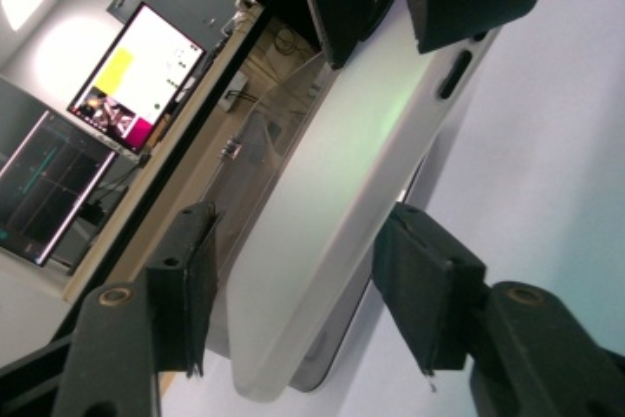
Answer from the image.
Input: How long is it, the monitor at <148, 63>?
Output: around 23.4 in
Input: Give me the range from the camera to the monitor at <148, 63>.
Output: around 68.3 in
